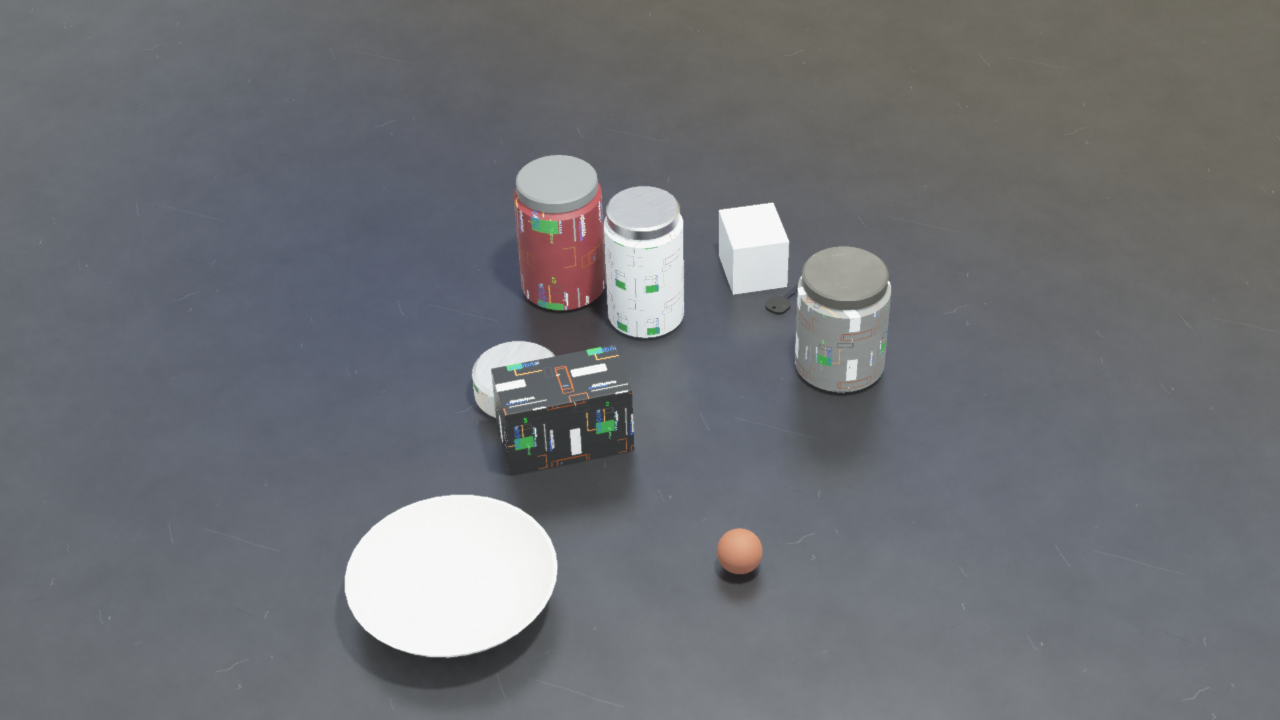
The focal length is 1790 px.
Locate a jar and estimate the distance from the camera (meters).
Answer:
(842, 319), 1.676 meters

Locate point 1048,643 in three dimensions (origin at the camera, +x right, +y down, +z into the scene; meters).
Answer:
(0.345, 0.239, 1.511)

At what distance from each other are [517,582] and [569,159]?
464 millimetres

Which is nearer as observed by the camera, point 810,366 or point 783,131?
point 810,366

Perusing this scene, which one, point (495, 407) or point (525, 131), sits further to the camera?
point (525, 131)

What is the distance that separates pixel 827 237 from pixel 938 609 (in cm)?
52.2

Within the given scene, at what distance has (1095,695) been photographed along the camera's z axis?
1.470 m

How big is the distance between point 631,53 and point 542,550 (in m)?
0.847

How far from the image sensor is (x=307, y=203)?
1.996 meters

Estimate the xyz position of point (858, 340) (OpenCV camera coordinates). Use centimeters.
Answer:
(20.7, -1.8, 169.5)

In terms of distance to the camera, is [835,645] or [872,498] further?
[872,498]

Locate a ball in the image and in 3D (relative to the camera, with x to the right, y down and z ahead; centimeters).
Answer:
[739, 551], at (8.6, 16.6, 155.0)

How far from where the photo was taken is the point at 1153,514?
5.305 ft

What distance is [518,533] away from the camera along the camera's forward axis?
1586 millimetres

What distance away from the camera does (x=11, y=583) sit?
1.590 m

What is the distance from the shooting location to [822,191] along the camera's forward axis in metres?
1.989

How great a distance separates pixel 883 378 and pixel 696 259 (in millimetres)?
262

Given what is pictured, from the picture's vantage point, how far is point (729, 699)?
1476 millimetres

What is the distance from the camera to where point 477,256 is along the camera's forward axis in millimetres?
1918
